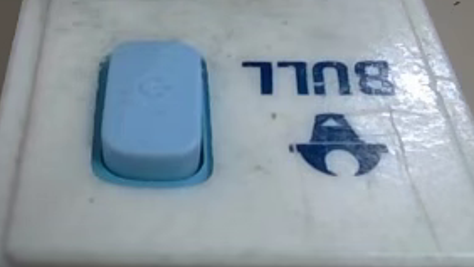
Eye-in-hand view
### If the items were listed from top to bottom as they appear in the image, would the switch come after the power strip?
no

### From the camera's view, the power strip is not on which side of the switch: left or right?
left

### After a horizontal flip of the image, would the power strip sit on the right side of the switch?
no

